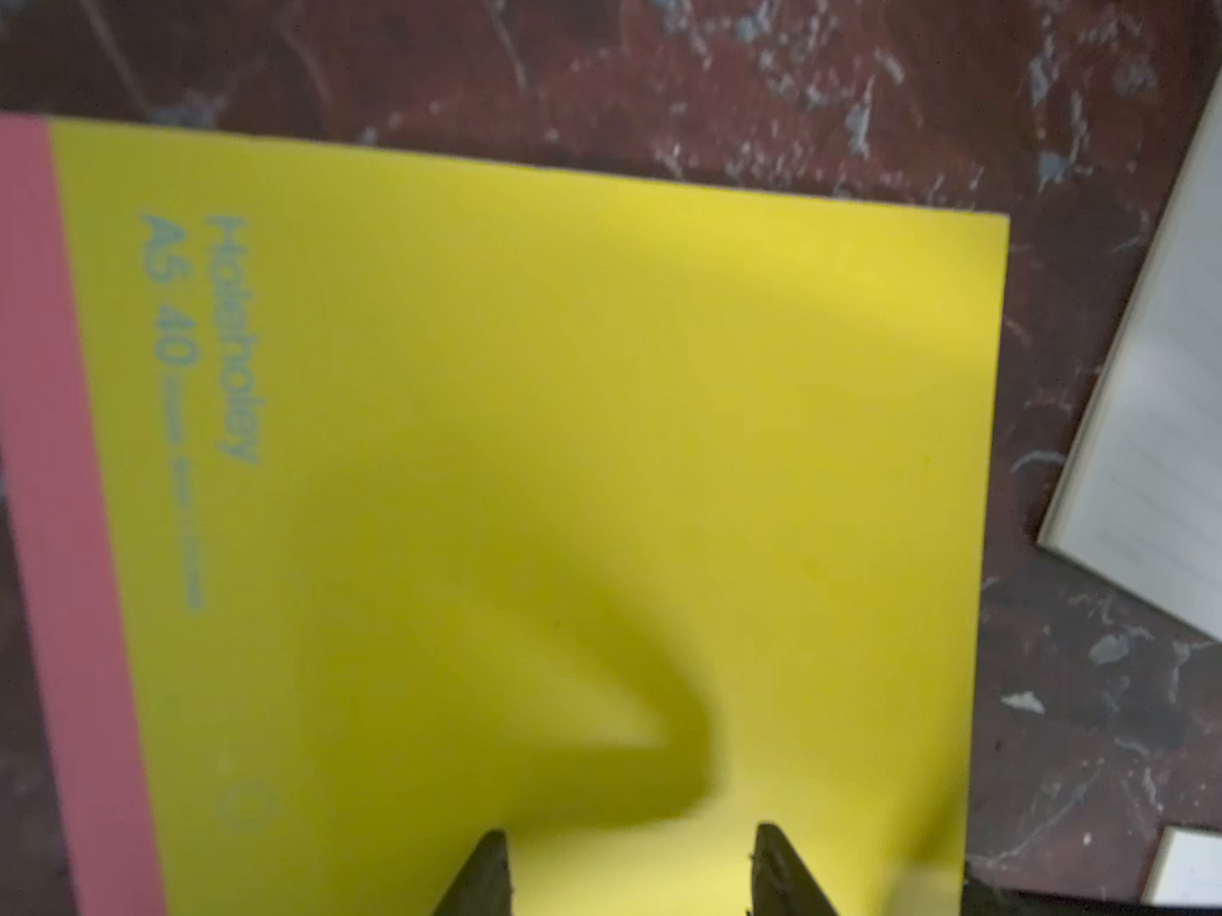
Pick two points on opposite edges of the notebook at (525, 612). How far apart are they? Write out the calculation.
Real size ≈ 16.1 cm
Edge pixels: (22, 577), (974, 645)
Size in pixels = √((974 - 22)² + (645 - 577)²) = 954 px
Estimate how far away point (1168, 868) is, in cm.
16.1
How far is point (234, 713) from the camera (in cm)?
8.4
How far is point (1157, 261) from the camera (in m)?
0.127
